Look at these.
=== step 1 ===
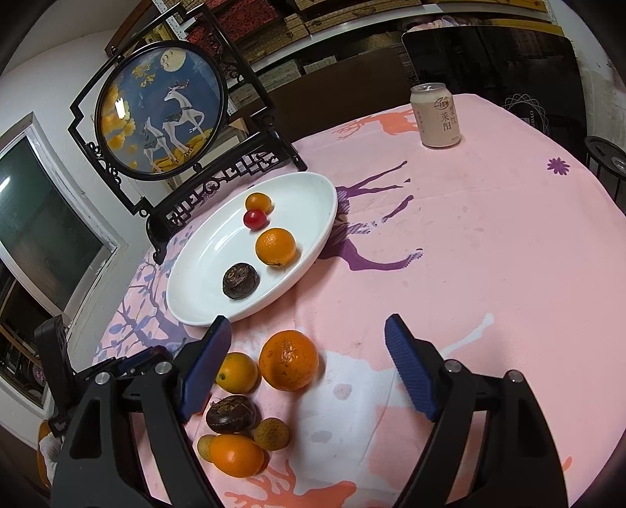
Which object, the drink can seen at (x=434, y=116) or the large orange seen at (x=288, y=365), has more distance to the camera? the drink can
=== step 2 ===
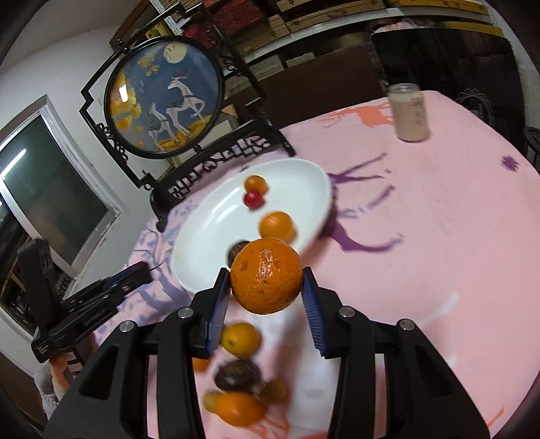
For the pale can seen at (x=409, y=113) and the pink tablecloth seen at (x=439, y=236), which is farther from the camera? the pale can
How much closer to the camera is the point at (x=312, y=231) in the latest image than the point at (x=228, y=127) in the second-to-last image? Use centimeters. 87.2 cm
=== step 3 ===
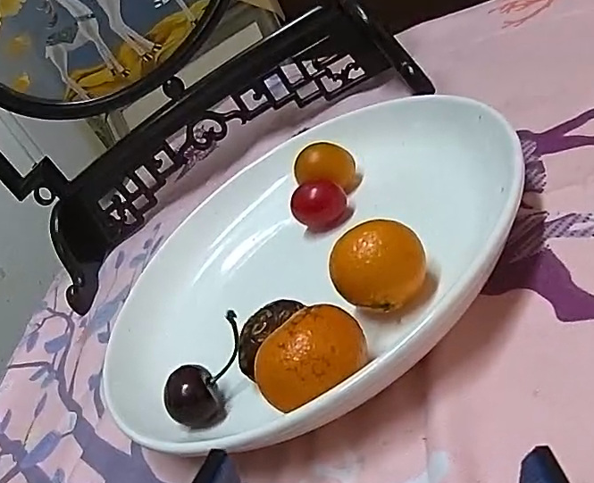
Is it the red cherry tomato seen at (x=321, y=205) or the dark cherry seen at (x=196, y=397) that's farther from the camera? the red cherry tomato
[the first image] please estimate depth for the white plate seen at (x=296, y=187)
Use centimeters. about 33.6 cm
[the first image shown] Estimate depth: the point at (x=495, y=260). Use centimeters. about 14.9 cm
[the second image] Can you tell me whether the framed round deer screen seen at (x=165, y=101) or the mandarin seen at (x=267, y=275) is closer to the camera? the mandarin
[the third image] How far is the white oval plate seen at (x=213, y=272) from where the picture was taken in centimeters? about 37.1 cm
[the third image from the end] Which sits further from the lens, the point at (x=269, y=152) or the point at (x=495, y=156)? the point at (x=269, y=152)
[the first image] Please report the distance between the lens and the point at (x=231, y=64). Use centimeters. about 33.4 cm
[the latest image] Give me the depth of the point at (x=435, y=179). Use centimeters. about 29.9 cm
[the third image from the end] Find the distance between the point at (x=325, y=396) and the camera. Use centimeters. about 14.9 cm
